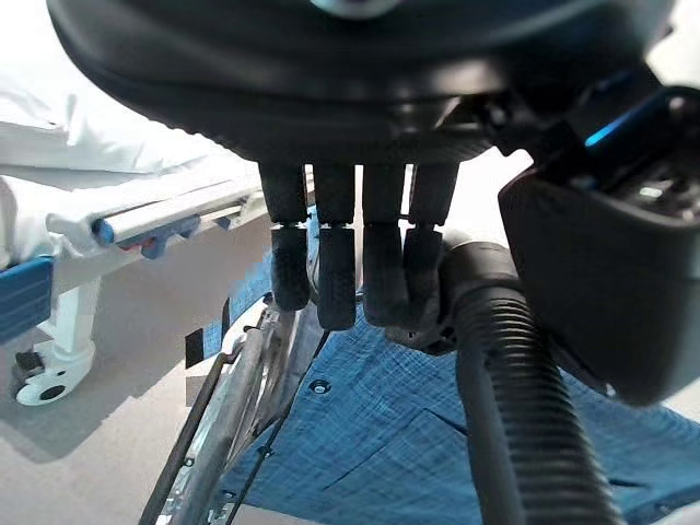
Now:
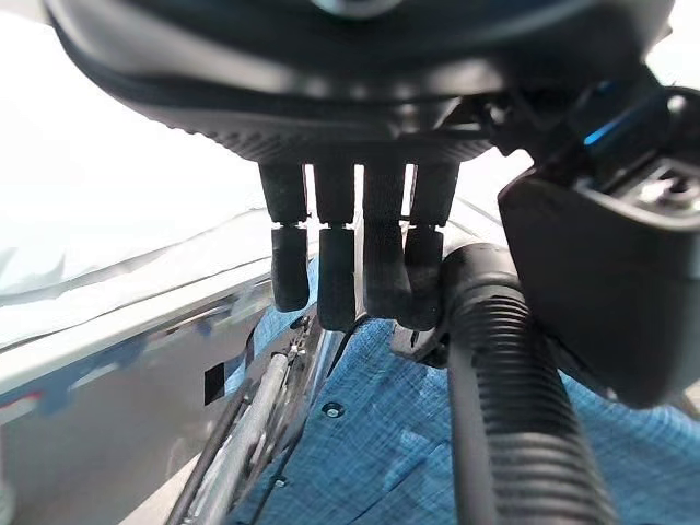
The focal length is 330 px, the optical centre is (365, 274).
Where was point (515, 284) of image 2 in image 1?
on the gripper
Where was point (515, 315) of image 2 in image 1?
on the gripper
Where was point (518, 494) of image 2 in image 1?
on the gripper
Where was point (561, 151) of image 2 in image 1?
on the gripper
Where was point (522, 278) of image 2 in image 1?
on the gripper
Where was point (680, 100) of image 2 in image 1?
on the gripper
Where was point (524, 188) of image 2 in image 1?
on the gripper
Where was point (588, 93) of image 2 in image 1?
on the gripper
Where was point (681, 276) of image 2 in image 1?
on the gripper
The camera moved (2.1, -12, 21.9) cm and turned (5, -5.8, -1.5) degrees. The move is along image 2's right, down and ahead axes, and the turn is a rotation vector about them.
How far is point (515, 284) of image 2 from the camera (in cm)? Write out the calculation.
Same point in image 1: it moves with the camera, so can't triangulate
Depth by eye ≈ 7.9 cm
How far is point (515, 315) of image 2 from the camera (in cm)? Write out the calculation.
Same point in image 1: it moves with the camera, so can't triangulate
Depth by eye ≈ 7.1 cm
